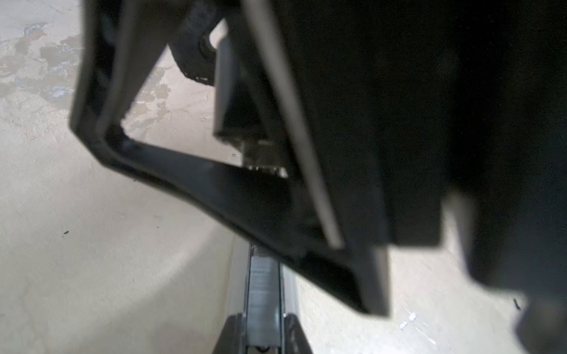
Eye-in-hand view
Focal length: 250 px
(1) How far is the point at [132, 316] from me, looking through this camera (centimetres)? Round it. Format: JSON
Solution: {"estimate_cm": 14}
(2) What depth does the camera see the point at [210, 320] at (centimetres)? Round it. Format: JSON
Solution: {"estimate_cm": 15}
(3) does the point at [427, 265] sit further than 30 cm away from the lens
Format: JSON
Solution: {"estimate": false}
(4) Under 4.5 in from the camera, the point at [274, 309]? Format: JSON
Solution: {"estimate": true}
